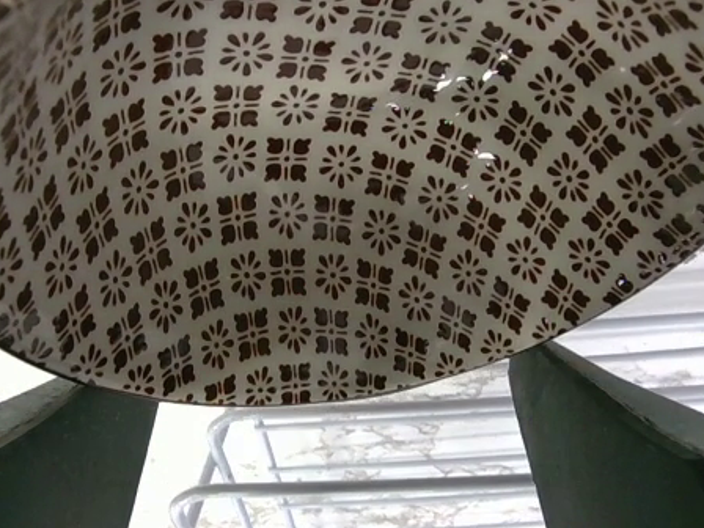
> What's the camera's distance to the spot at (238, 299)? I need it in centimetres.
About 13.0 centimeters
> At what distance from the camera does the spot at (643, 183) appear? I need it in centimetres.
About 11.2 centimeters
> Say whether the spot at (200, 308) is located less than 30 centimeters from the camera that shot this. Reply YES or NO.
YES
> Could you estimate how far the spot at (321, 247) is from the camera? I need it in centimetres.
About 13.4 centimeters
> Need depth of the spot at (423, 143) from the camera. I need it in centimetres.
About 13.0 centimeters
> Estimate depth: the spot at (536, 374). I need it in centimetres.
About 12.9 centimeters
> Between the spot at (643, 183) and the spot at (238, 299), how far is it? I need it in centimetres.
About 8.2 centimeters
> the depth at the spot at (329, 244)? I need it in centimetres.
About 13.4 centimeters
